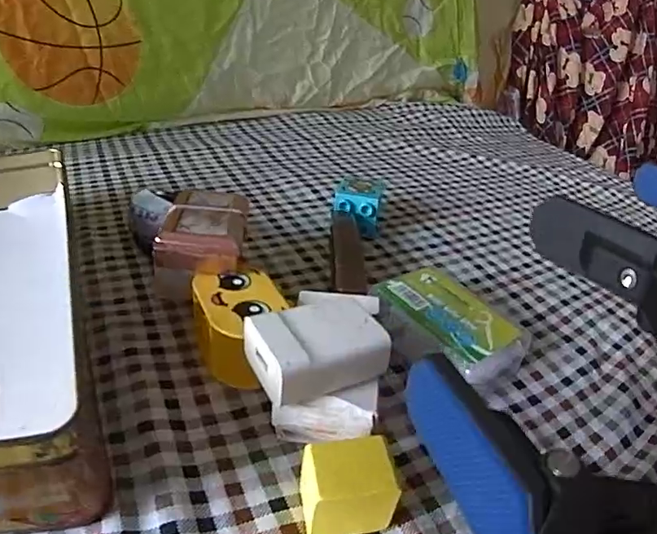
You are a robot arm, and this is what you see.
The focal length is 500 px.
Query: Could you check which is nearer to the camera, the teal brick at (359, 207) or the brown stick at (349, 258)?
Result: The brown stick is the nearer one.
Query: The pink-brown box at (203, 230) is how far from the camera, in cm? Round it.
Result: Approximately 24 centimeters.
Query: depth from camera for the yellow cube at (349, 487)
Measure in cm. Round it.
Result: Depth: 15 centimeters.
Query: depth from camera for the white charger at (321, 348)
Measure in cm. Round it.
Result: Approximately 18 centimeters.
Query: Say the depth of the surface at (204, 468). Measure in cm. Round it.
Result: Its depth is about 18 centimeters.
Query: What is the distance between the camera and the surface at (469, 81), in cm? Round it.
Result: It's 74 centimeters away.
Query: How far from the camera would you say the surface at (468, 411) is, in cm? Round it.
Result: 9 centimeters.
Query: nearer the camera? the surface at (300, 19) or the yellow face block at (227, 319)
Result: The yellow face block at (227, 319) sits closer.
